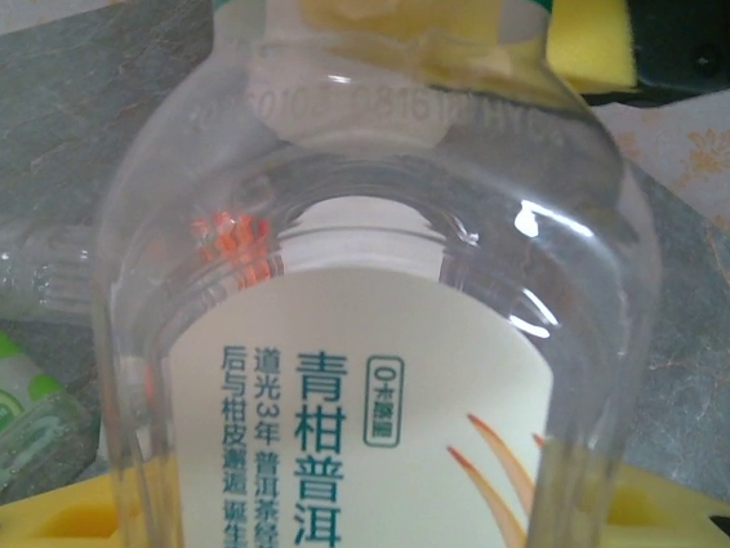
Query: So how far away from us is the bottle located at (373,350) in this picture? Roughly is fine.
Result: Roughly 4 centimeters
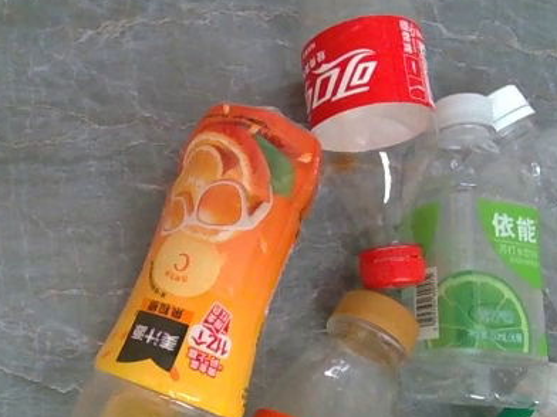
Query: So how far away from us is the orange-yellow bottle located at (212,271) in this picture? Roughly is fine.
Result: Roughly 21 centimeters
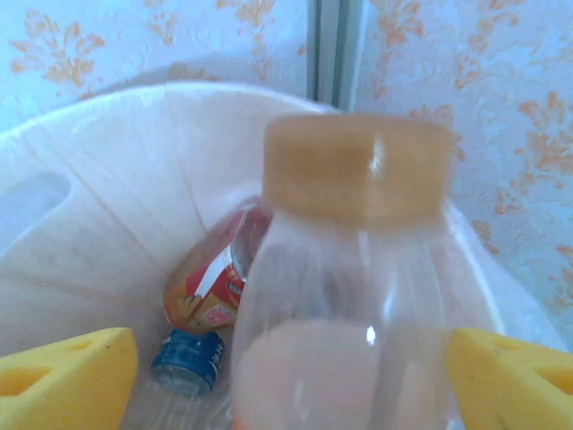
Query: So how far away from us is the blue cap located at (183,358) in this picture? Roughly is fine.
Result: Roughly 33 centimeters
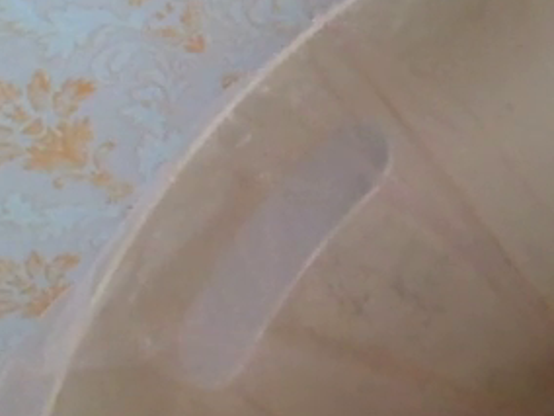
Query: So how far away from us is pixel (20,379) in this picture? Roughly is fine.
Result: Roughly 18 centimeters
